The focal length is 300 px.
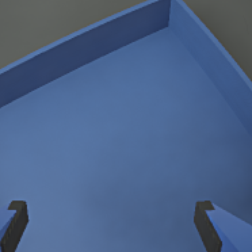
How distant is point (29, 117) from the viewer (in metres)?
0.21

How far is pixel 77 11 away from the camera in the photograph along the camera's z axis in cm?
25.0

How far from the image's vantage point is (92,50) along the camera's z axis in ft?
0.70

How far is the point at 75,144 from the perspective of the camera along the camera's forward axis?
202mm

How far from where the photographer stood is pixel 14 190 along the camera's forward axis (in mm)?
191

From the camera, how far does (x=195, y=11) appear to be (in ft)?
0.80

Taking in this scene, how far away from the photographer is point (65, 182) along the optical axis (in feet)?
0.63

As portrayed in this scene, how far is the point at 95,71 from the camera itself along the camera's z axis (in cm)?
22.2

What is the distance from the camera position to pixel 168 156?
7.72 inches
